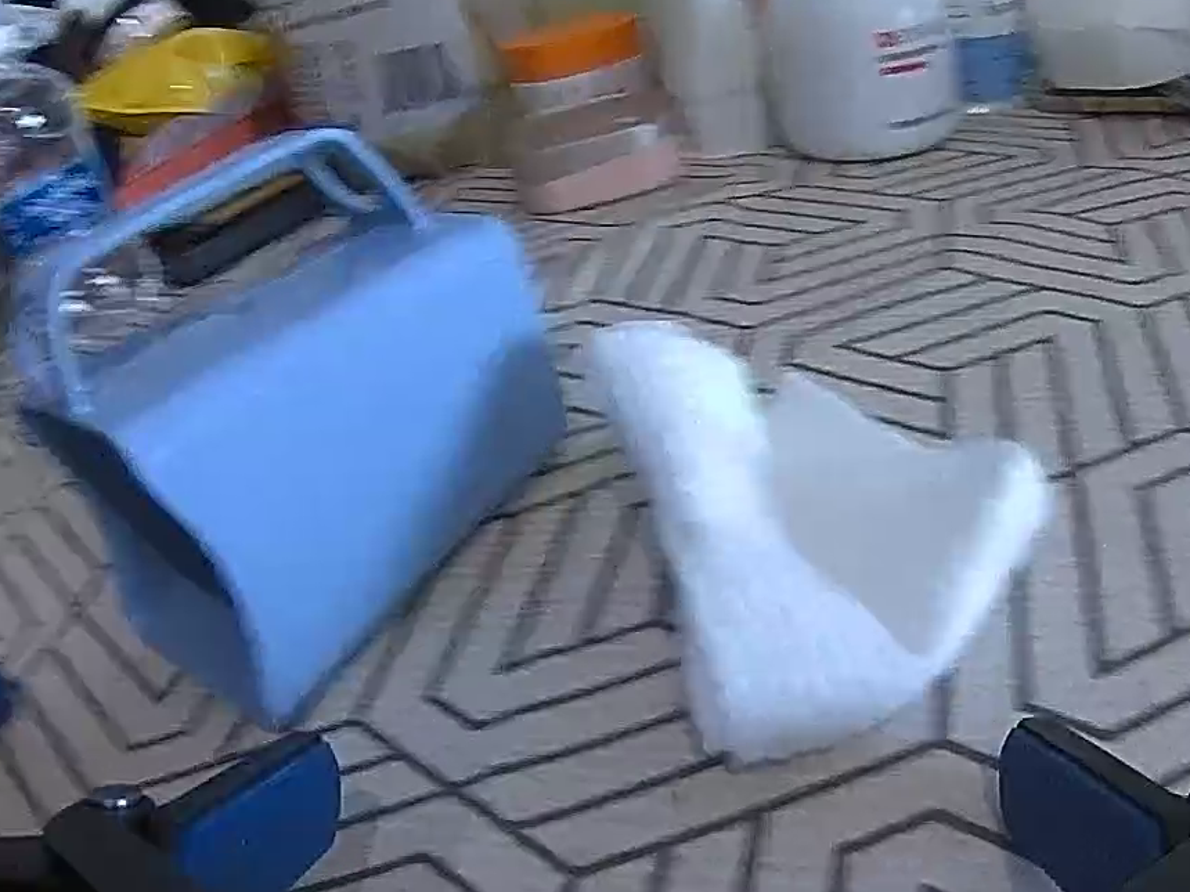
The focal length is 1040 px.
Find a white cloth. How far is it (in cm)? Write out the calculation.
Location: (836, 555)
Edge pixels: (664, 551), (1023, 449)
Span in the image = √((1023 − 664)² + (551 − 449)²) = 373 px
Actual span ≈ 6.6 cm
Distance = focal length × actual span / span in the image = 1040 × 6.6 / 373 = 18.4 cm
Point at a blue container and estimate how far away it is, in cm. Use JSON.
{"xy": [282, 455], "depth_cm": 18.8}
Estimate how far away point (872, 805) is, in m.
0.154
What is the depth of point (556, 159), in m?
0.391
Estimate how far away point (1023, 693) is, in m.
0.165
